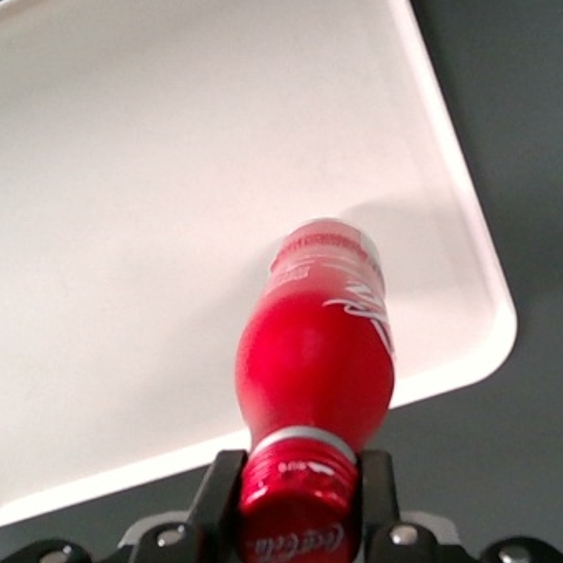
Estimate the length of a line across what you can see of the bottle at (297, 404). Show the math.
Real size ≈ 4.1 cm
Endpoints: (239, 404), (389, 404)
Apparent size = 389 - 239 = 150 px
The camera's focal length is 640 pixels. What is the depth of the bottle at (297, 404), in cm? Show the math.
Depth = focal length * real size / apparent size = 640 * 4.1 / 150 = 17.5 cm
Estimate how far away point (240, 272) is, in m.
0.328
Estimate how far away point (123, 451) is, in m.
0.361
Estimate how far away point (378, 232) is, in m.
0.316
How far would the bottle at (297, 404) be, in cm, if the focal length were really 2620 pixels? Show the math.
Depth = focal length * real size / apparent size = 2620 * 4.1 / 150 = 71.6 cm
